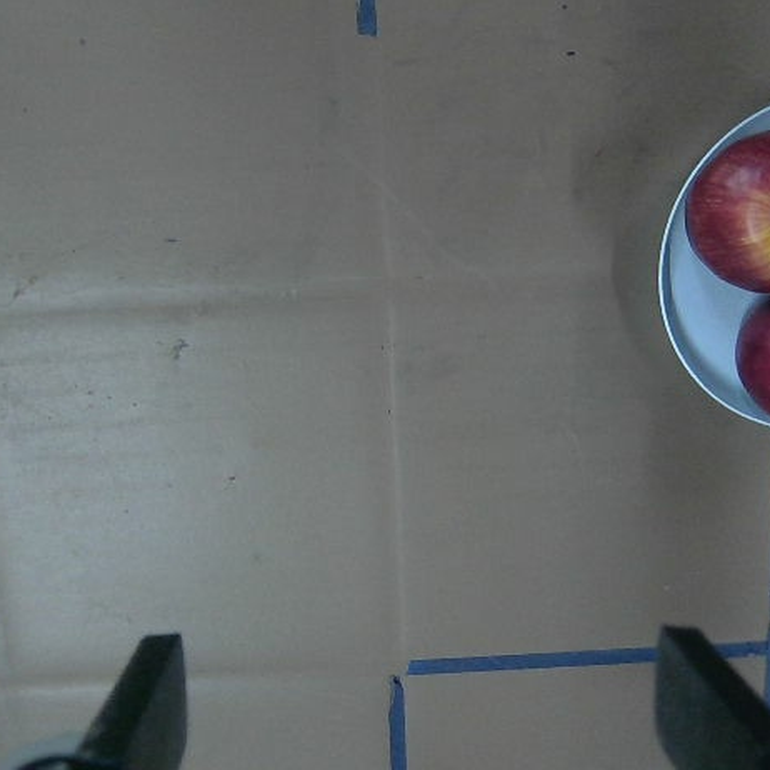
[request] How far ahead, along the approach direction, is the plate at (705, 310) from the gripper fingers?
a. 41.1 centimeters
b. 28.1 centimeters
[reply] b.
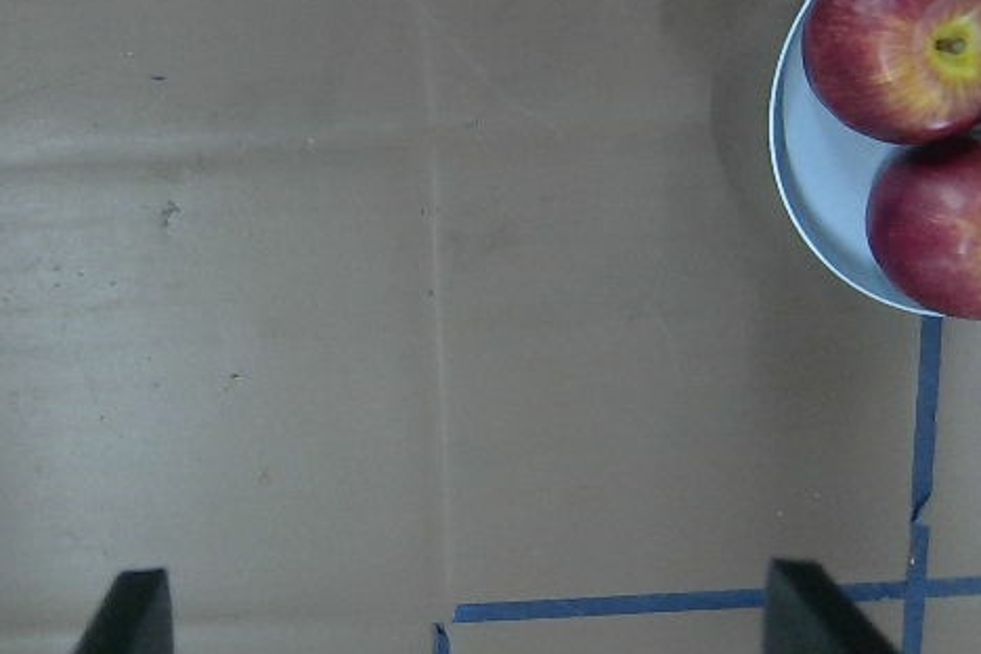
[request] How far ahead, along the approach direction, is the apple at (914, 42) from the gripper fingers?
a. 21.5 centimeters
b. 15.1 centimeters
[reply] a.
